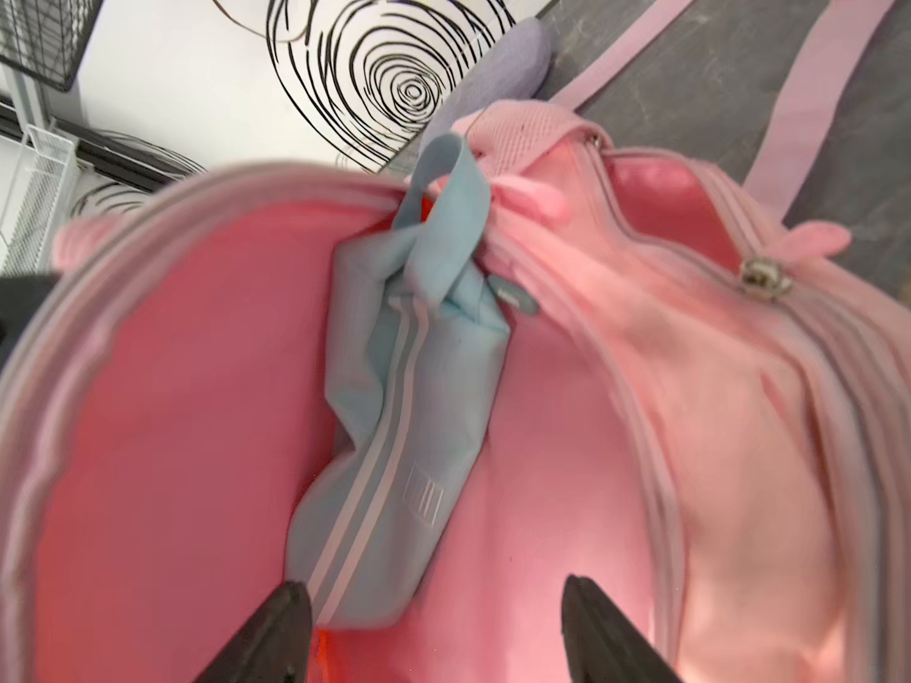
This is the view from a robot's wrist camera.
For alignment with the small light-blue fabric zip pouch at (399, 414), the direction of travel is left.
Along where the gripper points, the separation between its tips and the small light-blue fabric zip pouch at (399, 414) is 87 mm.
